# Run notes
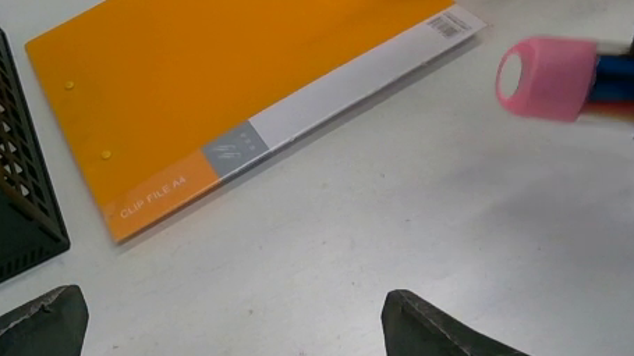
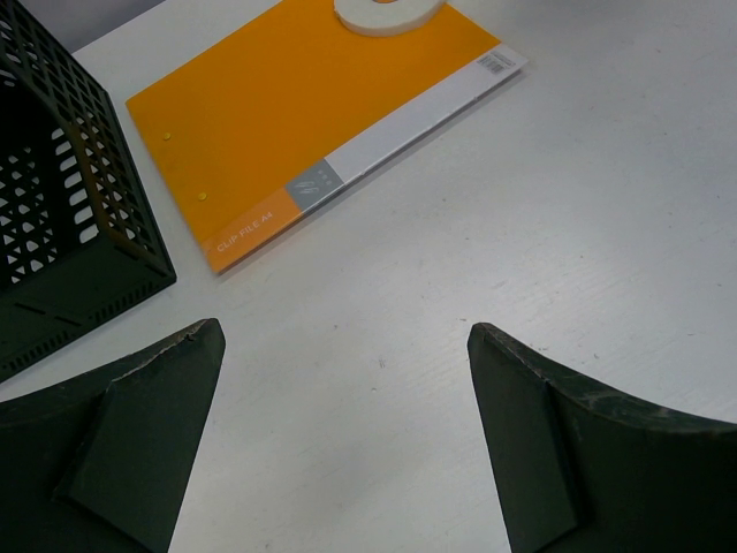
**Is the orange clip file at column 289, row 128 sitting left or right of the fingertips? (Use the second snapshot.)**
Left.

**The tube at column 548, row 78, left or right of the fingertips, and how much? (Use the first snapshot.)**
It comes to 15.4 cm to the right.

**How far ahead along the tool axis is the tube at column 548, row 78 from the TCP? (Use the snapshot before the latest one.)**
15.5 cm in the pointing direction.

